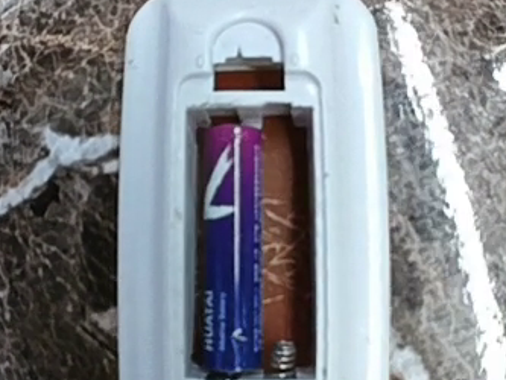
Operator: The purple battery near (233,146): how long? Roughly is fine.
Robot: ~4 cm
Operator: Next, the distance between the purple battery near (233,146) and the small spring near (283,351). Roughly is fine.
Robot: ~4 cm
Operator: Find the depth of the purple battery near (233,146). Roughly is fine.
Robot: ~9 cm
